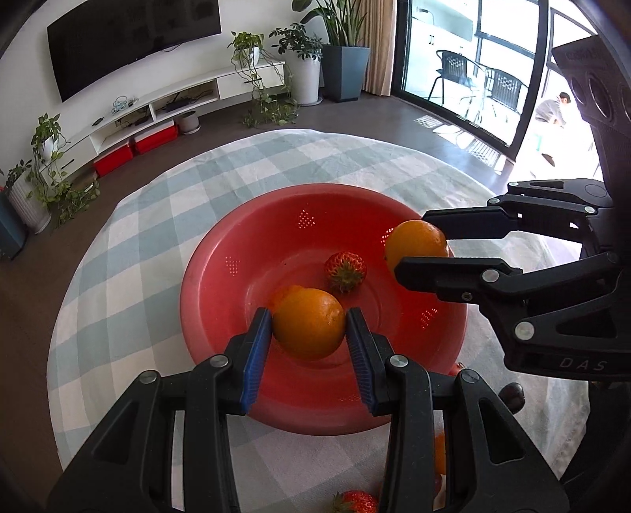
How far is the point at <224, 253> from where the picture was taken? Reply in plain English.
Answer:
The estimated depth of the point at <224, 253> from the camera is 19.8 cm.
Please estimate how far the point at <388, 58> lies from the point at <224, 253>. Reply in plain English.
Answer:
Straight-line distance, the point at <388, 58> to the point at <224, 253>: 266.7 cm.
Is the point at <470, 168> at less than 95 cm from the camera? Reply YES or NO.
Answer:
NO
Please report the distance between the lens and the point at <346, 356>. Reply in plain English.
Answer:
The camera sees the point at <346, 356> at a depth of 17.6 cm.
